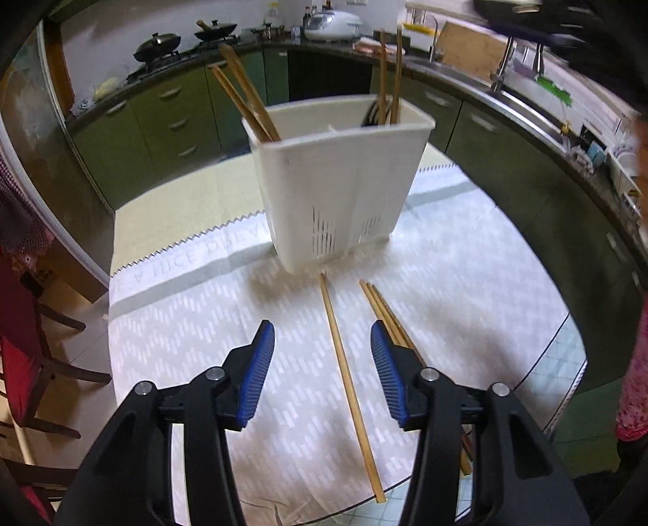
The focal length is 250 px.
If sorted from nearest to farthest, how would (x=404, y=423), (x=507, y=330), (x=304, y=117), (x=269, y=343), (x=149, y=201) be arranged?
(x=404, y=423), (x=269, y=343), (x=304, y=117), (x=507, y=330), (x=149, y=201)

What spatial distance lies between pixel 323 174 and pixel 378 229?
119 mm

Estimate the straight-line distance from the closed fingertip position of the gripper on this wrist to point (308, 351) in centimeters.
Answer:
10.6

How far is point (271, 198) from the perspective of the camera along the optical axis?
6.89 inches

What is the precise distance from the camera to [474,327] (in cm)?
23.8

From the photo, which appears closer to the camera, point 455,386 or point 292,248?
point 455,386

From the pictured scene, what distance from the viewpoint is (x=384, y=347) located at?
95mm

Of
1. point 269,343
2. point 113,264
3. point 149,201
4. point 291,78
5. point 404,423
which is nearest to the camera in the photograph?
point 404,423

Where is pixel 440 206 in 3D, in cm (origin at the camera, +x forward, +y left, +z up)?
(33.7, -17.8, 8.9)

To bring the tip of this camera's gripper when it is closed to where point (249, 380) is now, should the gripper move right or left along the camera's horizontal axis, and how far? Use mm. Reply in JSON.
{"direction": "left", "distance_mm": 25}

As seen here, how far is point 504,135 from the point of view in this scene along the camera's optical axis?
546 millimetres

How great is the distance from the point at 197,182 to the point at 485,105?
0.825 m

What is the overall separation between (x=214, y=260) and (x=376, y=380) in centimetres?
22.2

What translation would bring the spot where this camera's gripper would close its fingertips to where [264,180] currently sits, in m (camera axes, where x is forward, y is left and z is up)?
(0.036, 0.040, 0.095)

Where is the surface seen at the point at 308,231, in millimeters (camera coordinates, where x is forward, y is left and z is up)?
(214, 12, 30)

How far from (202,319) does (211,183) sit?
0.748 feet

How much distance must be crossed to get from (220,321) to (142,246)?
0.591ft

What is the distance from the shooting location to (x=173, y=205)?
1.078 feet

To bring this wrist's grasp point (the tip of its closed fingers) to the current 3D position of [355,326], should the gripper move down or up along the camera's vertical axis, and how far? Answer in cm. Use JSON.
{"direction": "down", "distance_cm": 2.5}

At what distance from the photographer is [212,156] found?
1.541 metres

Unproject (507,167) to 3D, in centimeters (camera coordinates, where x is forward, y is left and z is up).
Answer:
(60.1, -60.9, 32.4)

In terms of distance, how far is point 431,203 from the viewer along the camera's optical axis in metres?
0.341

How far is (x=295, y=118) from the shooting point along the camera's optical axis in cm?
17.5

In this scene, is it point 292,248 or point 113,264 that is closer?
point 292,248

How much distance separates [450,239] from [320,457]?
298 millimetres

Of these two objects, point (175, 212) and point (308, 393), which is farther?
point (175, 212)

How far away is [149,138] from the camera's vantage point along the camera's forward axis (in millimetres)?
1097
